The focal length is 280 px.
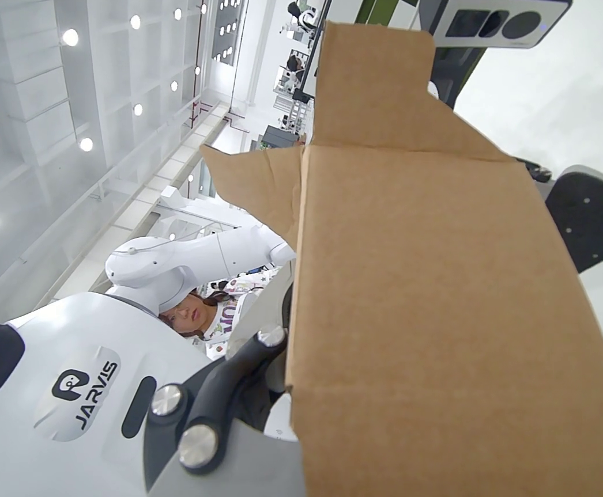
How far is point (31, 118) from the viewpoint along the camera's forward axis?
3.767 meters

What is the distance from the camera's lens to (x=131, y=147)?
5659mm

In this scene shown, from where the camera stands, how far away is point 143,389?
0.331m

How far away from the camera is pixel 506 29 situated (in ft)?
0.407

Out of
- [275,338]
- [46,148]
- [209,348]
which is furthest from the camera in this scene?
[46,148]

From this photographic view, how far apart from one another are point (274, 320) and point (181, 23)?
25.865ft

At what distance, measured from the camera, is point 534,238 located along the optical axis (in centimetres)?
7.4

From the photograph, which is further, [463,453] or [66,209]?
[66,209]

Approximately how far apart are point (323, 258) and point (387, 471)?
47mm

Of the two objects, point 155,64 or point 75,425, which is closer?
point 75,425

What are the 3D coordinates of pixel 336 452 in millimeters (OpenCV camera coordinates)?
(6, 38, 49)

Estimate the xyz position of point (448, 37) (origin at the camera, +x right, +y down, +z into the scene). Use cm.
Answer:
(7.6, -11.1, 13.4)

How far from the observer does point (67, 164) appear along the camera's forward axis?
14.748ft

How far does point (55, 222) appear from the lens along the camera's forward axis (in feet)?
14.098

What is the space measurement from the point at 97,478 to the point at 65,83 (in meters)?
5.832

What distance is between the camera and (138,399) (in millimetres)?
321

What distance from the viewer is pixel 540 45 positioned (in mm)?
330

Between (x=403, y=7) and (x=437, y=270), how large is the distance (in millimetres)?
910

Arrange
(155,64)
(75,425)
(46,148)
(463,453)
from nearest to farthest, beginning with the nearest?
(463,453) → (75,425) → (46,148) → (155,64)

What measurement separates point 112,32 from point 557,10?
6.419 meters

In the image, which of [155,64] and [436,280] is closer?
[436,280]

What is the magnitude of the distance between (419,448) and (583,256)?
0.153 metres

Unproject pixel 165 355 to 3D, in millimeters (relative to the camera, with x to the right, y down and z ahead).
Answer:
(-186, 145, 375)
